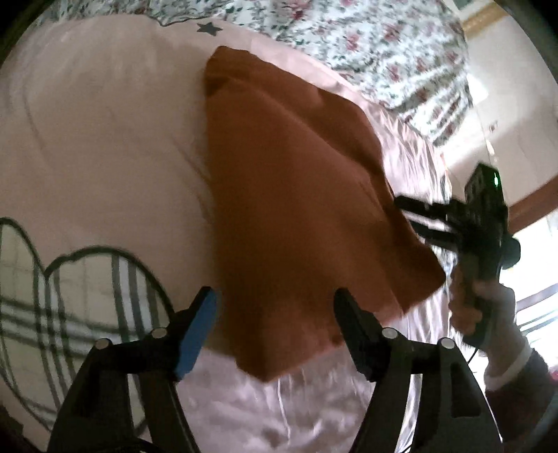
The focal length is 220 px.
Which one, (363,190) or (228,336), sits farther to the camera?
(363,190)

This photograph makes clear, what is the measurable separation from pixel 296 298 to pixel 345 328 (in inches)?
1.94

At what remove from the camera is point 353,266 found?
161 millimetres

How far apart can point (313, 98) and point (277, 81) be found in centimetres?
5.2

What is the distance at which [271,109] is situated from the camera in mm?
172

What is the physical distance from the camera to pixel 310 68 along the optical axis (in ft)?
1.01

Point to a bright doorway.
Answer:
[537,244]

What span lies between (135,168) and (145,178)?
0.042ft

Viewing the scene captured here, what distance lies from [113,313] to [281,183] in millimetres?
149

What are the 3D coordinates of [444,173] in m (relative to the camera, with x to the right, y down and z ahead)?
(0.590, -0.211, 0.554)

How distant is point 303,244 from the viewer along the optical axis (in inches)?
5.85

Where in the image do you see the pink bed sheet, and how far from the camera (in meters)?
[105,139], 0.120 meters

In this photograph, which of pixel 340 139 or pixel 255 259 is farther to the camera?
pixel 340 139

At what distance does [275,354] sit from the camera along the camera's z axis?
0.399 ft

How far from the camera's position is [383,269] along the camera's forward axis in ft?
0.58

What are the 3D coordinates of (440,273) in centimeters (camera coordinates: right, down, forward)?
(17.5, 4.2, 17.5)

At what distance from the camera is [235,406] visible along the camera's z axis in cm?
11.7

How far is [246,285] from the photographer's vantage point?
138 millimetres

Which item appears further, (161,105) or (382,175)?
(382,175)

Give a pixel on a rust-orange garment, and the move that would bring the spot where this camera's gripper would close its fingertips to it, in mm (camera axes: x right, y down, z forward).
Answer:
[286,181], offset (9, -74, 28)
